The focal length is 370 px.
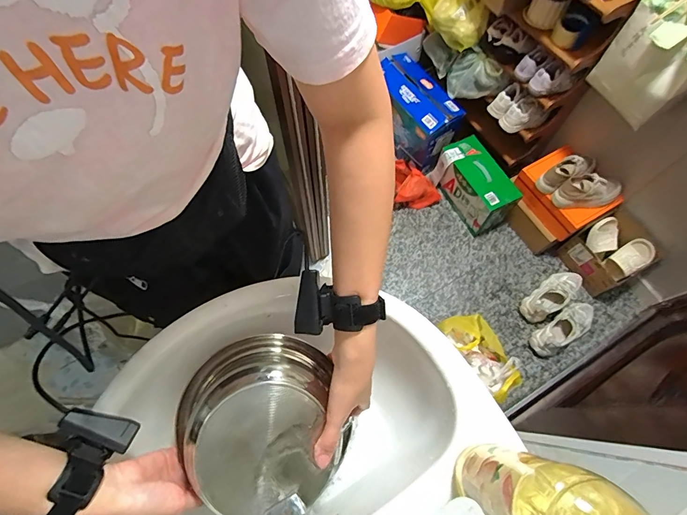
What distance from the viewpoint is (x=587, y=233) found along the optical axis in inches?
55.11

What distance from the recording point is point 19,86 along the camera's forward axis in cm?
20.4

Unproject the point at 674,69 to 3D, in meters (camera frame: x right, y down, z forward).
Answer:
(0.847, -0.482, 0.949)

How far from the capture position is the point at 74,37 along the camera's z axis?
0.199 m

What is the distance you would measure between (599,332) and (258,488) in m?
1.546

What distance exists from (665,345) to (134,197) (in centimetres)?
164.0

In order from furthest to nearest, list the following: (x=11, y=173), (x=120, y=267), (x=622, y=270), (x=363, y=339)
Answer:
(x=622, y=270)
(x=120, y=267)
(x=363, y=339)
(x=11, y=173)

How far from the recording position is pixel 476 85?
141.4 cm

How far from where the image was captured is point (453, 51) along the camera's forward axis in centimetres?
141.5

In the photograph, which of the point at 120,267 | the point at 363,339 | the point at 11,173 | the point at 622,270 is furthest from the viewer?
the point at 622,270

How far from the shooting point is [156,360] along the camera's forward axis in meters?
0.472

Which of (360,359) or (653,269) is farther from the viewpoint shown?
(653,269)

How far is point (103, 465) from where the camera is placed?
0.375m

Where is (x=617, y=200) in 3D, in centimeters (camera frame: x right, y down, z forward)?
(101.0, -21.1, 136.3)

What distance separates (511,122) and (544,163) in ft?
0.691

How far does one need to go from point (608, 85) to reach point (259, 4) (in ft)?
4.254

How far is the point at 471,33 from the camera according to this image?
4.328ft

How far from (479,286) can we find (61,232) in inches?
56.92

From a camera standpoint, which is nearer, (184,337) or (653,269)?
(184,337)

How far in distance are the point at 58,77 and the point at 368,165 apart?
8.39 inches

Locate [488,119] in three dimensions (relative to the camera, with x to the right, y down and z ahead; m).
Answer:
(0.597, -0.568, 1.522)

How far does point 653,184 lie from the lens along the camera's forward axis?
4.013 feet

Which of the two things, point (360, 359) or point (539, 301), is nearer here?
point (360, 359)
